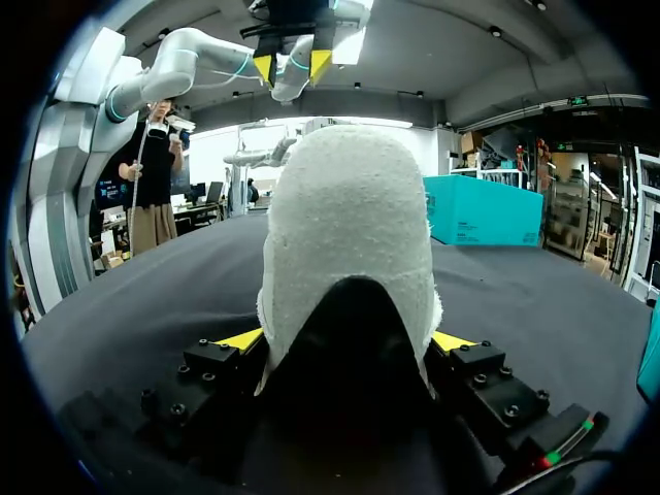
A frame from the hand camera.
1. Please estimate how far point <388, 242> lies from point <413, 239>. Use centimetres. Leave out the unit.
1.0
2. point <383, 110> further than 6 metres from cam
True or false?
false
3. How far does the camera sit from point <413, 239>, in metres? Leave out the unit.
0.073
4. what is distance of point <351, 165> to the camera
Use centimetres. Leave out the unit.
7.1
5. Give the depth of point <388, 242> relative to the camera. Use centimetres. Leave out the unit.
7.1
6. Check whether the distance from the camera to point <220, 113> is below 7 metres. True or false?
true
